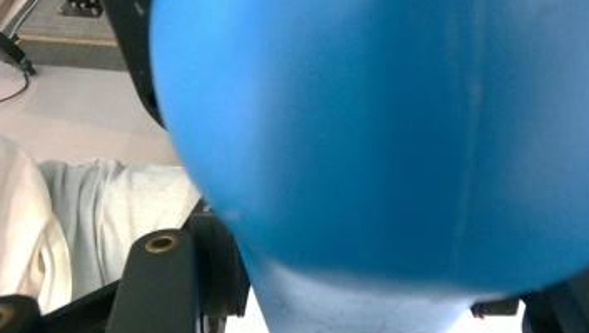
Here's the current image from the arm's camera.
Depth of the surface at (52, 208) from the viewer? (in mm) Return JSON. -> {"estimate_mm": 420}
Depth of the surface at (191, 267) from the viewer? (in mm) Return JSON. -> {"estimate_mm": 72}
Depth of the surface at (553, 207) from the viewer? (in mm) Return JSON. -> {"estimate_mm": 49}
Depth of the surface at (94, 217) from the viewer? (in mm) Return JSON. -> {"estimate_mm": 437}
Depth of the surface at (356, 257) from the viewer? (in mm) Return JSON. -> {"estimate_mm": 54}
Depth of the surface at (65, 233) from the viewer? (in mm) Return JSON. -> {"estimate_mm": 420}
